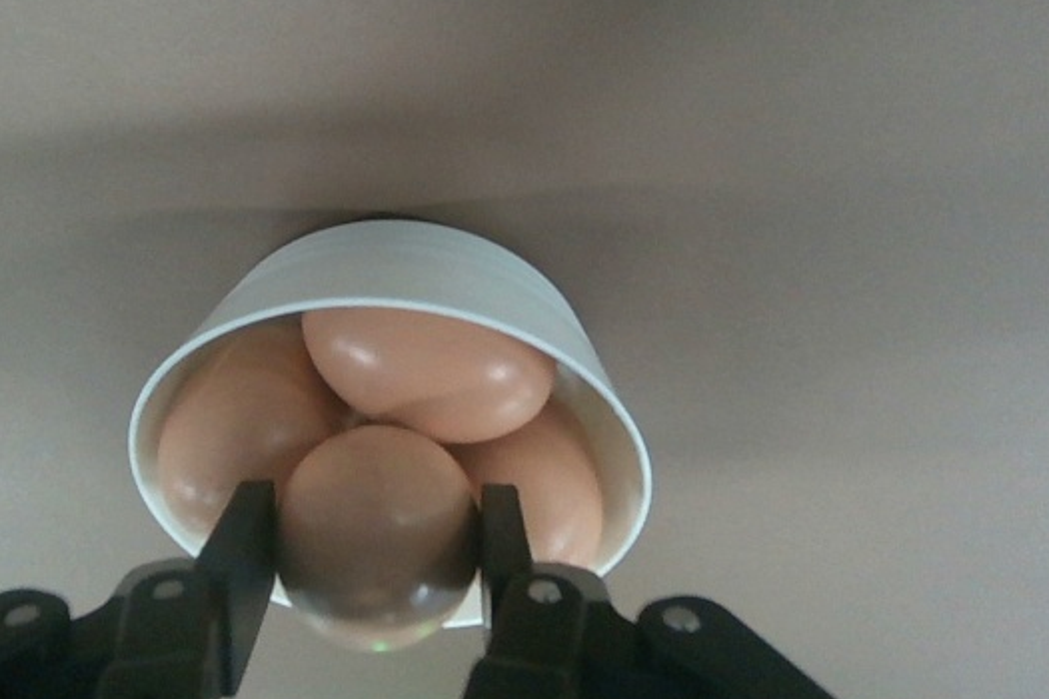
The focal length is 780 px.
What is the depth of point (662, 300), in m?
0.199
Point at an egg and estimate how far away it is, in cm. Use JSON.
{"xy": [378, 522], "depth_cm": 13.9}
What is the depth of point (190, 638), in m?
0.106
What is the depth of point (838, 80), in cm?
16.3
